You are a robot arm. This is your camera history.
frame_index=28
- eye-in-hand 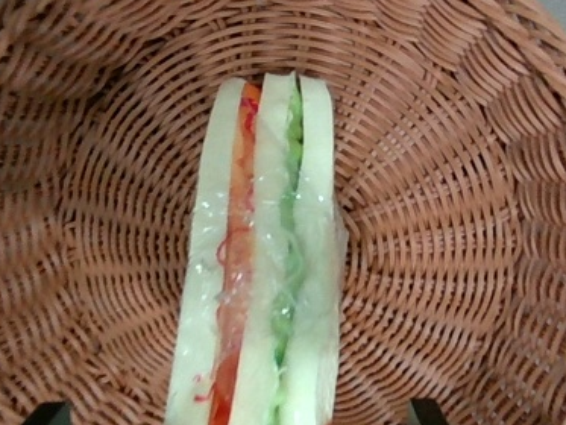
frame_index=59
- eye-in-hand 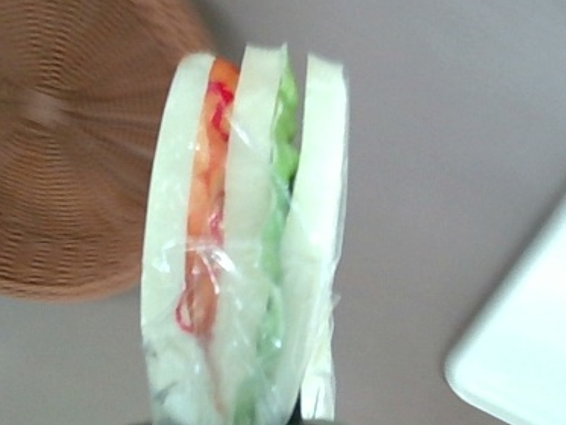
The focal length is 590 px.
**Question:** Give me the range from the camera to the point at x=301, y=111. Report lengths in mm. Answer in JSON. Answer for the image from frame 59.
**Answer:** {"answer_mm": 266}

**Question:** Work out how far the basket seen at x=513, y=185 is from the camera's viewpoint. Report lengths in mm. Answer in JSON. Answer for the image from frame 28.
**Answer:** {"answer_mm": 260}

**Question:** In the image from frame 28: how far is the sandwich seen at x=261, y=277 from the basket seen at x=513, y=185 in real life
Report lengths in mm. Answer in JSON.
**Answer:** {"answer_mm": 125}

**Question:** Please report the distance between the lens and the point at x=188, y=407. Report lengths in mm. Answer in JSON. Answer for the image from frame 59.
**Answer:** {"answer_mm": 117}

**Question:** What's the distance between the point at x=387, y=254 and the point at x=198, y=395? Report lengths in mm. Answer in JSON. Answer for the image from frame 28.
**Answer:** {"answer_mm": 108}

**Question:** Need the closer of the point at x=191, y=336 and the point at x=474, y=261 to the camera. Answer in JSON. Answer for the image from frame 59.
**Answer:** {"answer": "point at x=191, y=336"}

